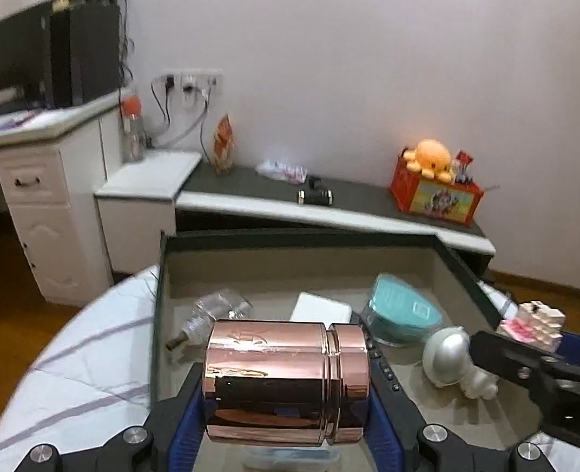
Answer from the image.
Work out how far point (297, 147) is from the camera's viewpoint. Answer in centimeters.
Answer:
Maybe 132.8 centimeters.
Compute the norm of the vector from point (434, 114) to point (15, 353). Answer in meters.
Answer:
Looks like 1.872 meters.
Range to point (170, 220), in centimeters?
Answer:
Looks like 107.9 centimeters.
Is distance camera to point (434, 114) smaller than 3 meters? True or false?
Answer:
True.
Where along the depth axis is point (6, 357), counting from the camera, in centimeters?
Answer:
Close to 83.3 centimeters.
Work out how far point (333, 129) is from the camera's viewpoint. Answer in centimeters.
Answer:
It's about 128.5 centimeters away.
